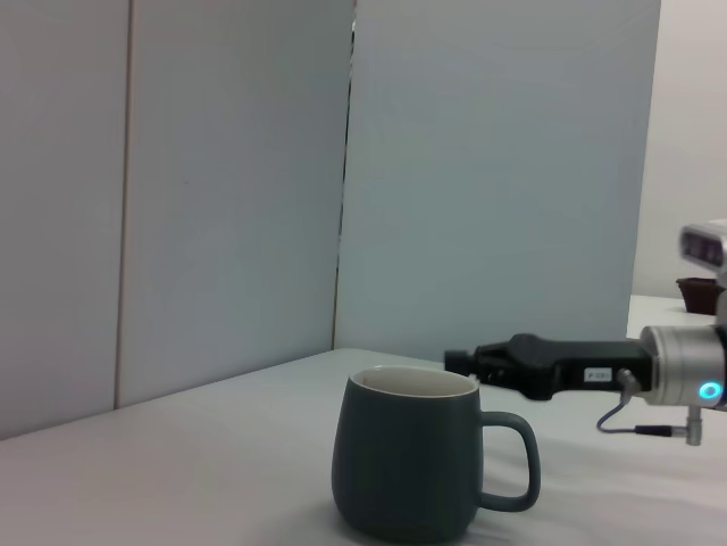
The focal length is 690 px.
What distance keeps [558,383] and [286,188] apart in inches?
16.99

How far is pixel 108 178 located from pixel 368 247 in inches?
16.84

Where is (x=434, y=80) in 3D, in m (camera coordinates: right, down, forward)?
(0.103, -0.256, 0.907)

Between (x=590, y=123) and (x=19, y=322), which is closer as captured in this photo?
(x=19, y=322)

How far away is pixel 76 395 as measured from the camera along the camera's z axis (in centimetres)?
58.4

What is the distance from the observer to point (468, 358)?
539 millimetres

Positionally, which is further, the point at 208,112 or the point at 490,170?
the point at 490,170

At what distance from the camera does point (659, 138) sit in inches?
94.25

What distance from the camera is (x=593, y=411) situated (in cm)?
72.1

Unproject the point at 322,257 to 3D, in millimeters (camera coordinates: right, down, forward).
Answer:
(-45, -24, 908)

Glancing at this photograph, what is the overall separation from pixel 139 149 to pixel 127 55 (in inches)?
3.08

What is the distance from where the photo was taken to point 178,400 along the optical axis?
0.663 meters

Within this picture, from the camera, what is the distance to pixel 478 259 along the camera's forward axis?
91.0 cm

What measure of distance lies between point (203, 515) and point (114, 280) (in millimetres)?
257

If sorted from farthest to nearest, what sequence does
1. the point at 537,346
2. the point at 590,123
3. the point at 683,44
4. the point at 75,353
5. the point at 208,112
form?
the point at 683,44
the point at 590,123
the point at 208,112
the point at 75,353
the point at 537,346

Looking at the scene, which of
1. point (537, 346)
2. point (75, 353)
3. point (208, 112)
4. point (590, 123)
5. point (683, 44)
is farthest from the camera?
point (683, 44)

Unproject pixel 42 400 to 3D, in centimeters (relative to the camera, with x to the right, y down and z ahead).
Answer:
(-25.0, 10.0, 55.8)

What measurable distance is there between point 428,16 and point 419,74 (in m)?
0.073

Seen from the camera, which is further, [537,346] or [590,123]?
[590,123]

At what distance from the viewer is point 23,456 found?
0.499m

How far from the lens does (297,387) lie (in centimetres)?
74.2

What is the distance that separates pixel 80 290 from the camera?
1.882 feet

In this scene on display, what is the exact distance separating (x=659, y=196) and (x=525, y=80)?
1740 mm
